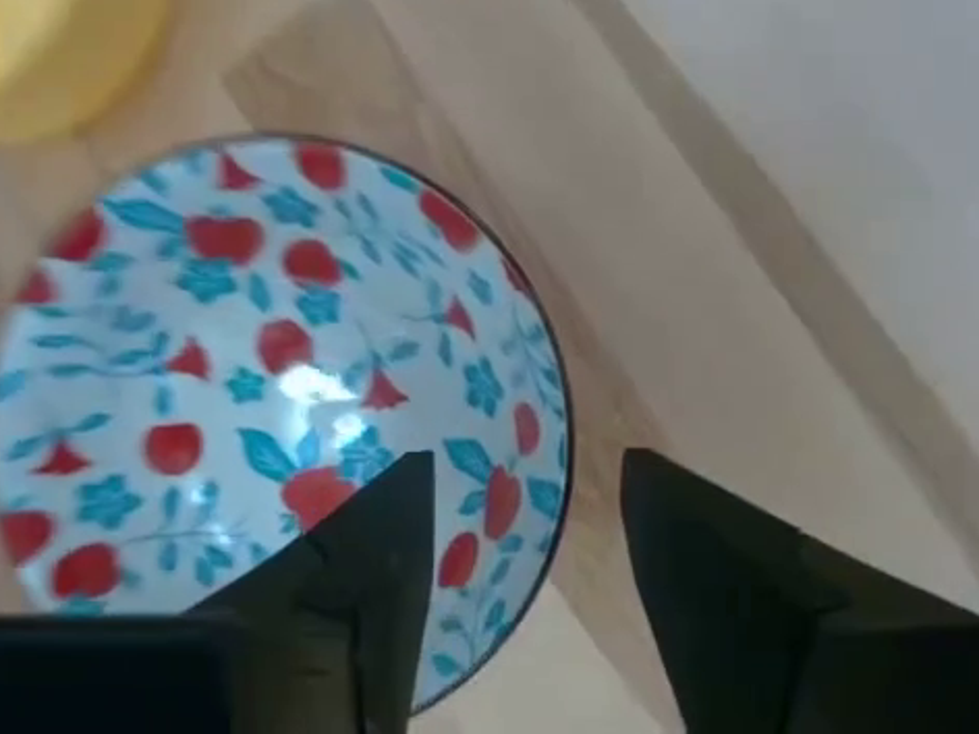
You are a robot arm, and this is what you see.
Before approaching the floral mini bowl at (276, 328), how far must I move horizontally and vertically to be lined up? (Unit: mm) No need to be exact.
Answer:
61mm left / 6mm up.
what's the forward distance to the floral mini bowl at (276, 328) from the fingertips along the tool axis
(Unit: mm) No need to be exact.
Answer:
About 68mm.
